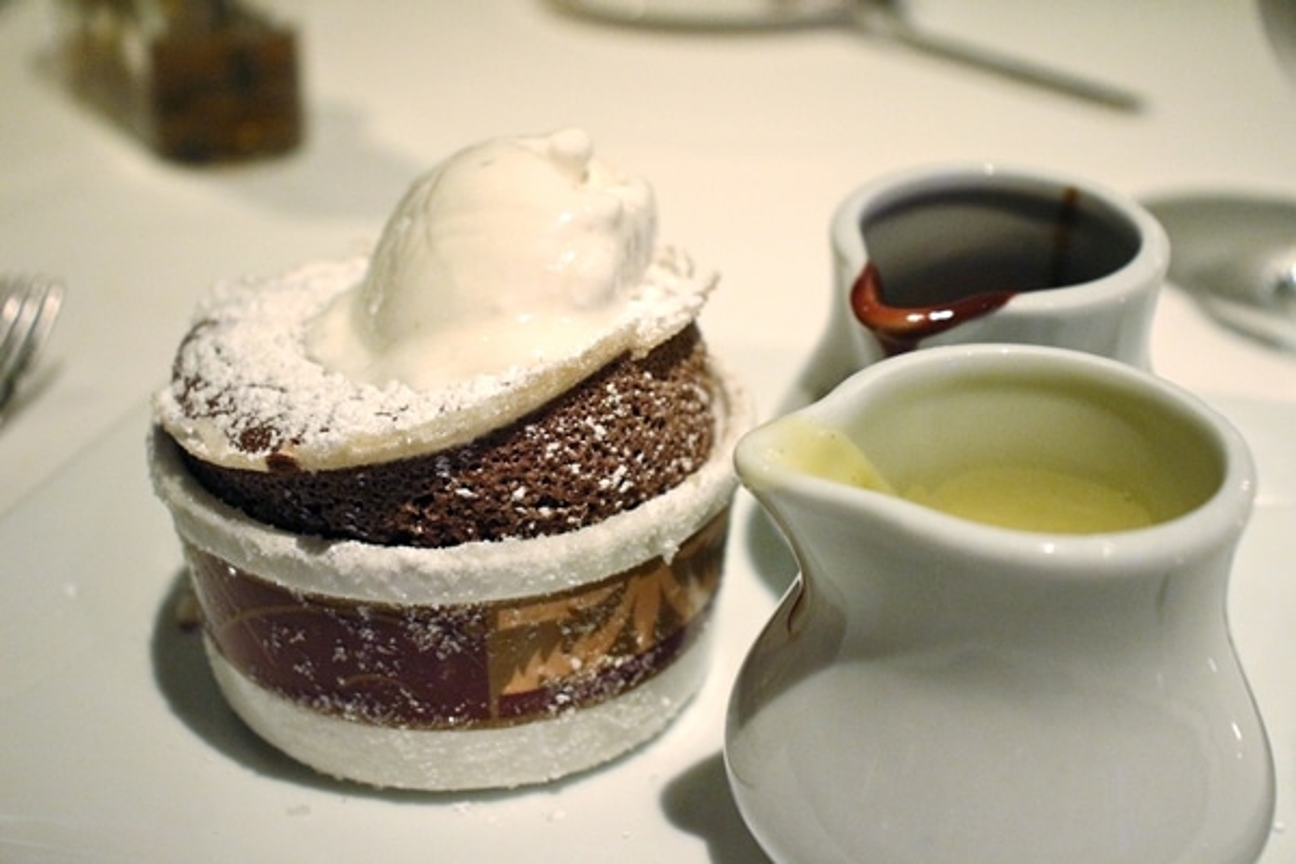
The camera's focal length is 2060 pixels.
Operator: How wide do my fingers need to spread to hold the chocolate souffle at pixel x=461, y=480?
Robot: 3.3 inches
Operator: From the camera's point of view, which is nearer: the jug rim at pixel x=1011, y=538 or the scoop of vanilla ice cream at pixel x=493, y=264?
Robot: the jug rim
Operator: What does the cracked souffle top at pixel x=461, y=363 measure lengthwise?
Robot: 3.2 inches
Operator: Can you estimate how long the scoop of vanilla ice cream at pixel x=493, y=264 is?
Robot: 2.2 inches
Operator: real length of the jug rim at pixel x=1011, y=538?
Robot: 2.5 inches
